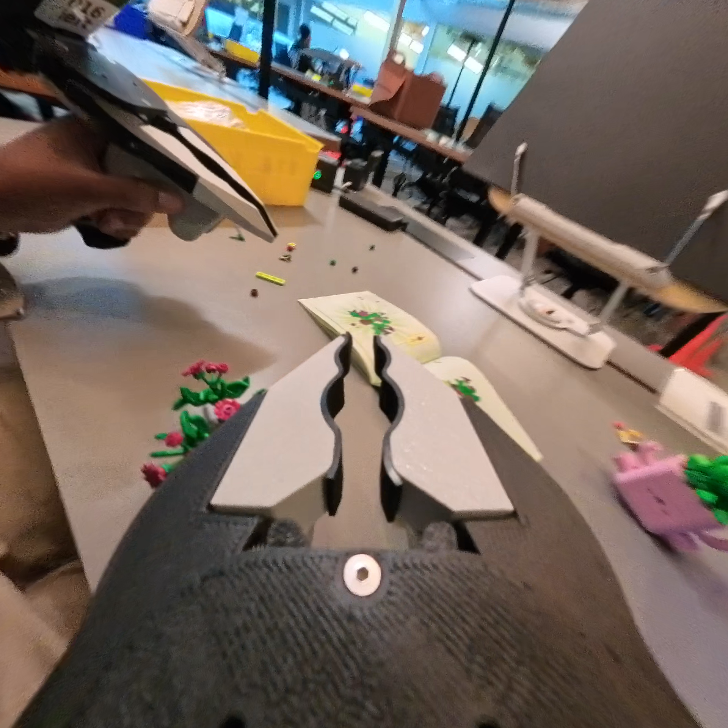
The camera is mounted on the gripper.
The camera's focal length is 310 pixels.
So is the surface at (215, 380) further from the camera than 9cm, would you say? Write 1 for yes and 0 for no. 1
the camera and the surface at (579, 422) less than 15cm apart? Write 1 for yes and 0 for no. 0
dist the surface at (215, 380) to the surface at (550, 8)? Roughly 714cm
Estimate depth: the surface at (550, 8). Roughly 437cm
